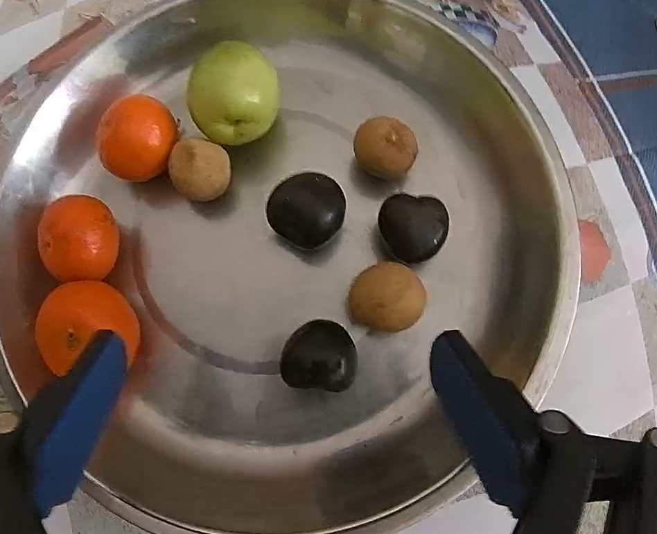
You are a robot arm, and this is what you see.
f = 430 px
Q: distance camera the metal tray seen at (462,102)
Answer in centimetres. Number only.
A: 16.6
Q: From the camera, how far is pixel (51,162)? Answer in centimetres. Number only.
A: 15.5
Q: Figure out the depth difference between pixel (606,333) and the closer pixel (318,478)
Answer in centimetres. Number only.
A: 2.1
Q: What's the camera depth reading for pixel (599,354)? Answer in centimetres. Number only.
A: 15.6
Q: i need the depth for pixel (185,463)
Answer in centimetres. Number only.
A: 13.7
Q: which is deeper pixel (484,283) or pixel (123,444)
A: pixel (484,283)
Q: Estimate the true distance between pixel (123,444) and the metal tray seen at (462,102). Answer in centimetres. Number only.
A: 19.1
